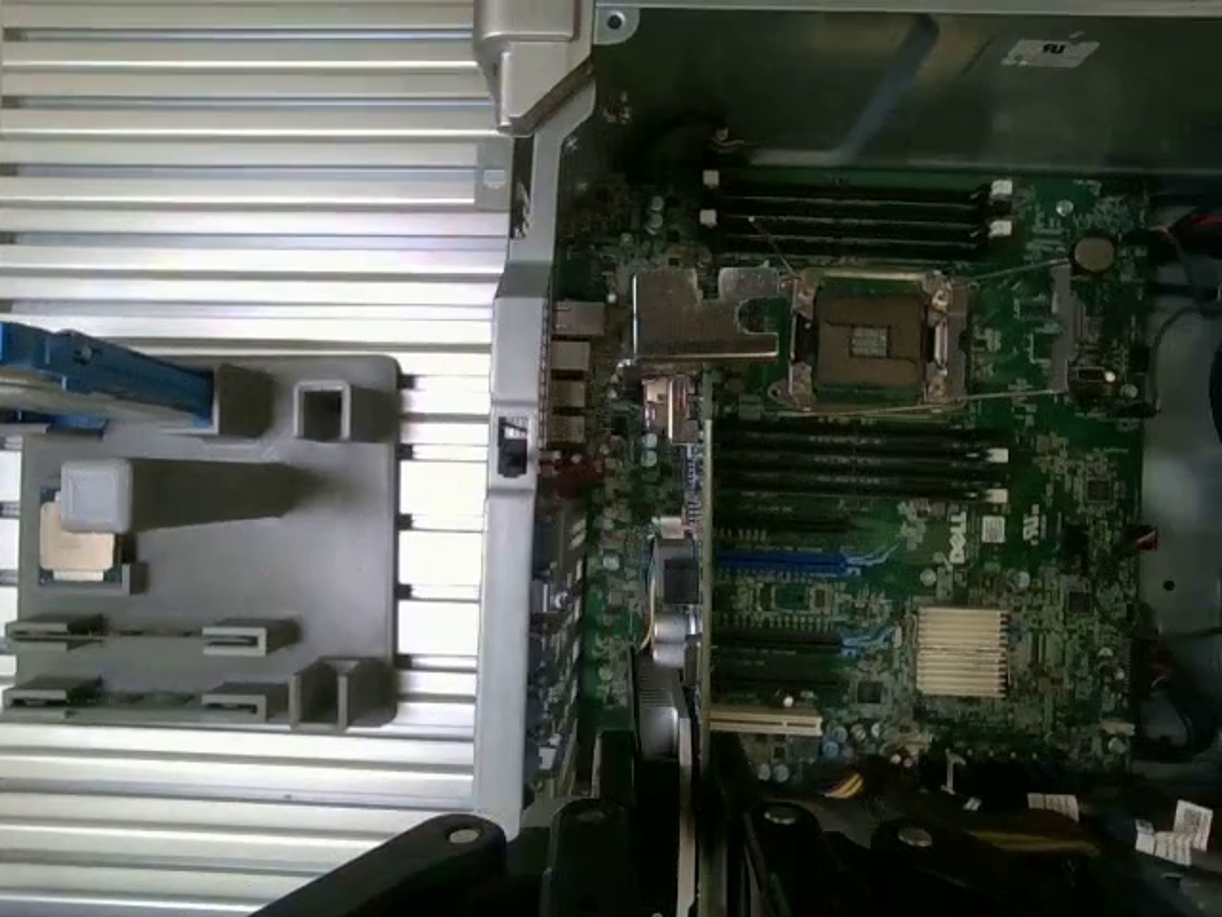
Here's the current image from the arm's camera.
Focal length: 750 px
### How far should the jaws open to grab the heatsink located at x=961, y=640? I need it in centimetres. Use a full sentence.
The width of the heatsink located at x=961, y=640 is 4.6 cm.

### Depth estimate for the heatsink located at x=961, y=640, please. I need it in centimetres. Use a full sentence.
The heatsink located at x=961, y=640 lies at roughly 38.2 cm from the camera.

